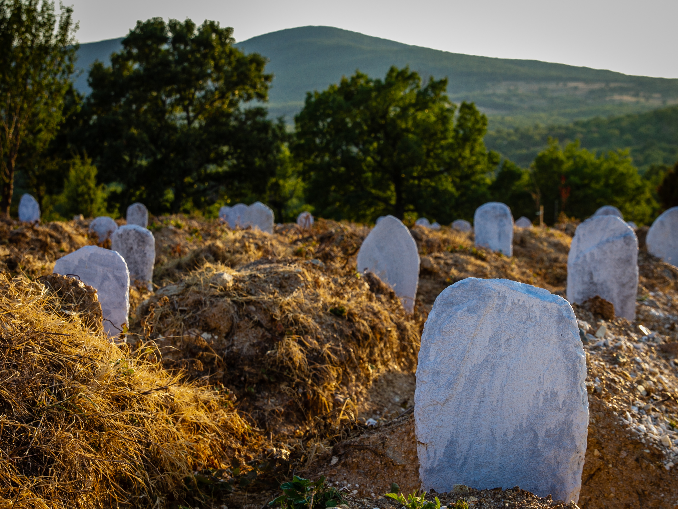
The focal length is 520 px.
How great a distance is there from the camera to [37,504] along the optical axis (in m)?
2.12

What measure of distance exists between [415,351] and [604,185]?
3327 cm

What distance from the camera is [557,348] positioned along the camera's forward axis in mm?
2473

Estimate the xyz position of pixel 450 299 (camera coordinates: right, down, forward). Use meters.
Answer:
(0.55, 0.22, 2.57)

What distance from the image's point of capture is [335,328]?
4438 millimetres

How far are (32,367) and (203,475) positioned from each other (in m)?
1.07

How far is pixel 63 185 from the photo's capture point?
22969mm

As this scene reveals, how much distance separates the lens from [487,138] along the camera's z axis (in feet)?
242

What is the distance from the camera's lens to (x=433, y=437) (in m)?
2.57

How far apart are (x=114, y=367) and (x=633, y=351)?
13.4 ft

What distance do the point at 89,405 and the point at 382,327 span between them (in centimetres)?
276

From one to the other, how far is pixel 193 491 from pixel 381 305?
9.20ft

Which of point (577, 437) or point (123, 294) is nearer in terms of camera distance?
point (577, 437)

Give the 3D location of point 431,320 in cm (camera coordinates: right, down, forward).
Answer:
(45, 32, 259)

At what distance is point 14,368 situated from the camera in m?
2.45

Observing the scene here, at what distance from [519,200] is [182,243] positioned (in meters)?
25.7

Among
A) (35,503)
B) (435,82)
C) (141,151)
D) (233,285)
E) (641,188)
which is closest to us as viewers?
(35,503)

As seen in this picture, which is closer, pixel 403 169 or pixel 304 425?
pixel 304 425

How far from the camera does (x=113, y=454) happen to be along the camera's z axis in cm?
252

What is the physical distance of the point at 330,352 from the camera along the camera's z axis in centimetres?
417

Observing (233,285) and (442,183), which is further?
(442,183)

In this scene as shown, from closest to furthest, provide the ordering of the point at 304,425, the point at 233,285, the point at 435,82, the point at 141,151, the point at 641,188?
the point at 304,425 → the point at 233,285 → the point at 141,151 → the point at 435,82 → the point at 641,188

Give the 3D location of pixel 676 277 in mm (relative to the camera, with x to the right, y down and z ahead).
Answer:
(5391, 371, 8359)
